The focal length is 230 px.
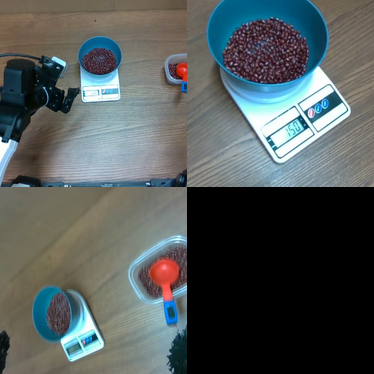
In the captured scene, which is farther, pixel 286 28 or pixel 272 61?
pixel 286 28

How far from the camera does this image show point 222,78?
0.359 metres

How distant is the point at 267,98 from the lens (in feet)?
1.110

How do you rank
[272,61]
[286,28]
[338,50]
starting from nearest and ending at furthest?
[272,61], [286,28], [338,50]

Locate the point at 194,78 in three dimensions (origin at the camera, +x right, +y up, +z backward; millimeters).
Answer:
(-146, 26, -391)

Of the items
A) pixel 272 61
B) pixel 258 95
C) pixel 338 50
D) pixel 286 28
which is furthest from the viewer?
pixel 338 50

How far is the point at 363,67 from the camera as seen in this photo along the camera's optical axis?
42.8 cm

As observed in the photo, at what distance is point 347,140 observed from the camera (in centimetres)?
36.7

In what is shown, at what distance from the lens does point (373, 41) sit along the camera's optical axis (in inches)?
17.94

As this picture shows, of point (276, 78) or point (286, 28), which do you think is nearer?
point (276, 78)

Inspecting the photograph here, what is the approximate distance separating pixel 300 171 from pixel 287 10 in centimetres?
25.3

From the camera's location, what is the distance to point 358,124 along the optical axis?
0.380m

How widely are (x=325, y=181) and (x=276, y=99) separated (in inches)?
5.77

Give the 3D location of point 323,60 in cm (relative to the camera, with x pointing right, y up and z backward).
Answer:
(8.1, 6.2, -42.7)

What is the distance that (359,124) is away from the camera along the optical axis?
381 millimetres

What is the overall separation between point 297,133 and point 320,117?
4.7 centimetres

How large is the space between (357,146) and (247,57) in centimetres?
22.7

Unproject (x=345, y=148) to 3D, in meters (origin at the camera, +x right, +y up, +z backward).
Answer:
(0.105, -0.089, -0.361)

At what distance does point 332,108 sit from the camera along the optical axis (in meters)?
0.369

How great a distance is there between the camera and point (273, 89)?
302 millimetres

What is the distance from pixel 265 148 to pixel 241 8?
220mm

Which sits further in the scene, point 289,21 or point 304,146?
point 289,21

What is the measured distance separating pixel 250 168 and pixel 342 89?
209mm
